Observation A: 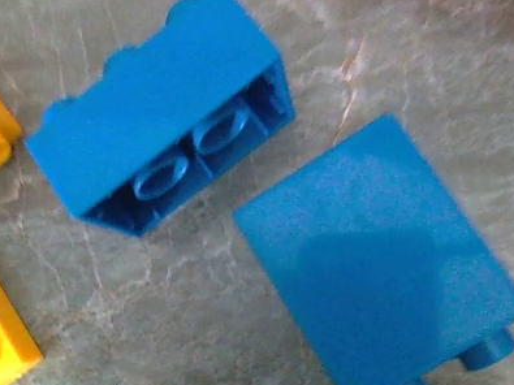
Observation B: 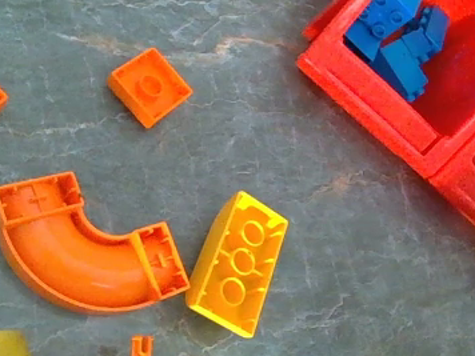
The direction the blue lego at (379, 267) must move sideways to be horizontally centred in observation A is left.
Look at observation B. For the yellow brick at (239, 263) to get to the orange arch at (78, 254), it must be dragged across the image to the left.
